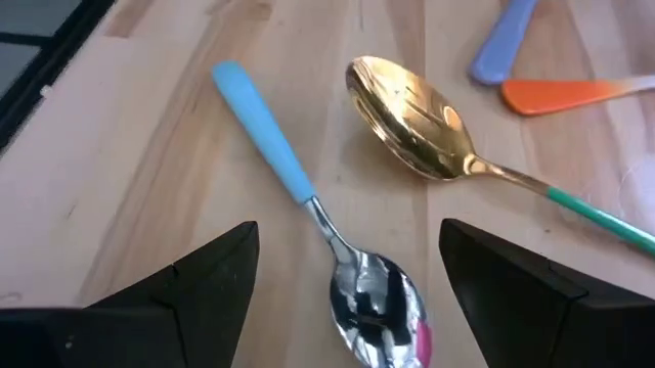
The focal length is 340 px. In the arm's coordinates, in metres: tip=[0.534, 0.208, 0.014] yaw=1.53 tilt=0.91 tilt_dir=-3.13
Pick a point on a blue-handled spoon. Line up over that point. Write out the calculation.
Blue-handled spoon: at (307, 199)
Where the gripper would land: (357, 250)
Gap right in the picture ≈ -0.018 m
Gap up in the picture ≈ 0.020 m
Picture right, in the arm's axes = (cos(yaw), sin(yaw)) = (cos(1.53), sin(1.53)) = (0.041, 0.999)
Picture up, in the arm's axes = (-sin(yaw), cos(yaw)) = (-0.999, 0.041)
Move = gap right × picture right + gap up × picture up = -0.018 × (0.041, 0.999) + 0.020 × (-0.999, 0.041) = (-0.021, -0.017) m
Goal = tip + move = (0.534, 0.208) + (-0.021, -0.017) = (0.513, 0.191) m
Length of the move = √((-0.021)² + (-0.017)²) = 0.027 m
Already lined up (within 0.02 m)? 0.027 ≥ 0.02, so no
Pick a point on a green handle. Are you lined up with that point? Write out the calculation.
Green handle: at (604, 219)
Where the gripper would land: (357, 250)
Gap right in the picture ≈ 0.094 m
Gap up in the picture ≈ 0.012 m
Picture right, in the arm's axes = (cos(yaw), sin(yaw)) = (cos(1.53), sin(1.53)) = (0.041, 0.999)
Picture up, in the arm's axes = (-sin(yaw), cos(yaw)) = (-0.999, 0.041)
Move = gap right × picture right + gap up × picture up = 0.094 × (0.041, 0.999) + 0.012 × (-0.999, 0.041) = (-0.008, 0.094) m
Goal = tip + move = (0.534, 0.208) + (-0.008, 0.094) = (0.526, 0.302) m
Length of the move = √((-0.008)² + 0.094²) = 0.094 m
Lined up (within 0.02 m)? 0.094 ≥ 0.02, so no
